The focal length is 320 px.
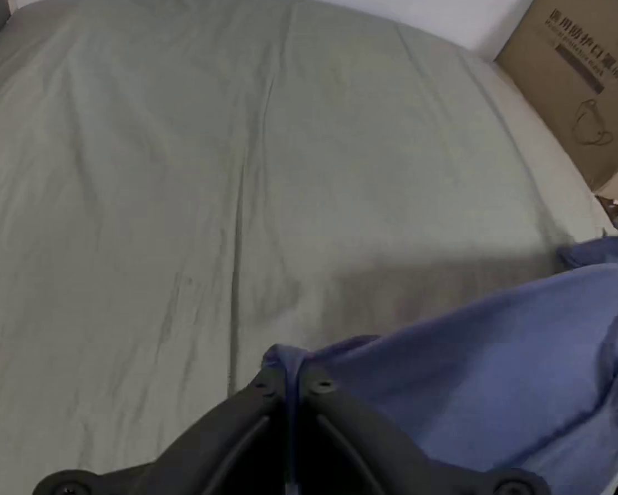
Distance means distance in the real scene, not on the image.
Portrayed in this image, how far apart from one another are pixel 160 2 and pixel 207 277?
617mm

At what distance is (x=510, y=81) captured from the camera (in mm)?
804

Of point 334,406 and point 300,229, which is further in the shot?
point 300,229

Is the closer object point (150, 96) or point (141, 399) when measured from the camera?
point (141, 399)

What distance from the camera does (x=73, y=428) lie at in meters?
0.159

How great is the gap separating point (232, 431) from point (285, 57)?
509mm

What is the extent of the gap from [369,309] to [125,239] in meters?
0.220

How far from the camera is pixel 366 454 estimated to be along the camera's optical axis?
6.1cm

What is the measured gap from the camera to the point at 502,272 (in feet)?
1.138

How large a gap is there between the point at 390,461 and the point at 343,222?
26.2 centimetres

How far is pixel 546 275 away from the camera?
374 mm

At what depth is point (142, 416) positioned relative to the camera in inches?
7.13

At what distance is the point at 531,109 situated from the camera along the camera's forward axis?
2.407 feet

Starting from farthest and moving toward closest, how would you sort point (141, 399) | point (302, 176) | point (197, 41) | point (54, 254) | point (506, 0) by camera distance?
point (506, 0)
point (197, 41)
point (302, 176)
point (54, 254)
point (141, 399)

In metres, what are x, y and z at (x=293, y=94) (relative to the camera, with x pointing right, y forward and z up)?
(-0.019, 0.394, 0.207)

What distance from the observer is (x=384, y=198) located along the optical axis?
0.343m

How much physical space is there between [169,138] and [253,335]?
0.223 metres

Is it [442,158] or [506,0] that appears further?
[506,0]

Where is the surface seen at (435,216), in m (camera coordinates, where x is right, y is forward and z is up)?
(0.150, 0.354, 0.036)

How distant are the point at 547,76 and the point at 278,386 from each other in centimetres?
113.5

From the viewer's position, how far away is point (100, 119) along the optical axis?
288 mm

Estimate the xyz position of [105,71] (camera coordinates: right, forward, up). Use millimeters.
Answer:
(-279, 330, 243)

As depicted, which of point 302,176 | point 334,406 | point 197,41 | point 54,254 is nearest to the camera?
point 334,406
